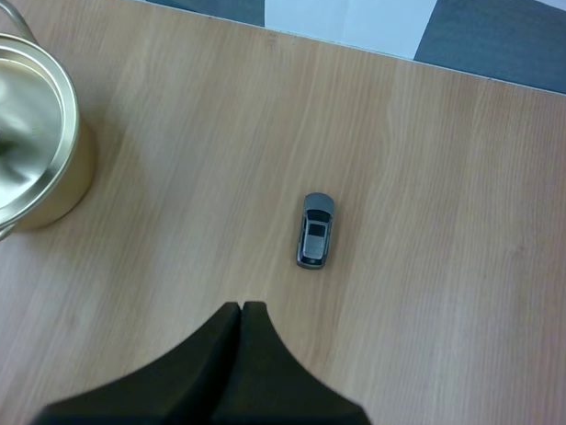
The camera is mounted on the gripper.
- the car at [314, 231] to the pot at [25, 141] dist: 24.1 cm.
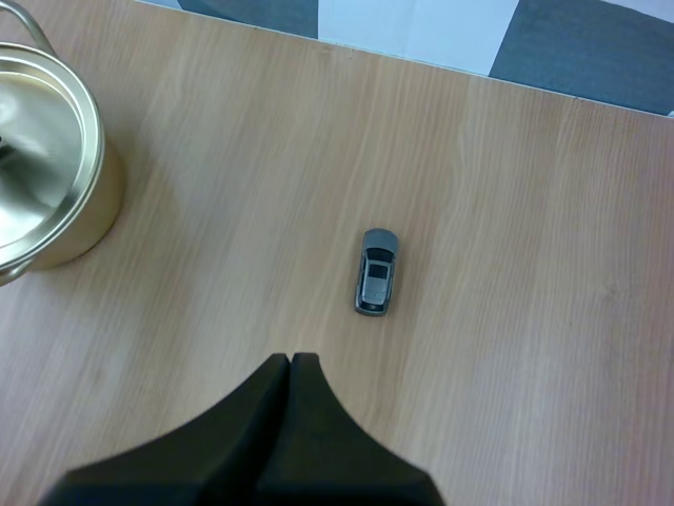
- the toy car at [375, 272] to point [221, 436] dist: 24.3 cm.
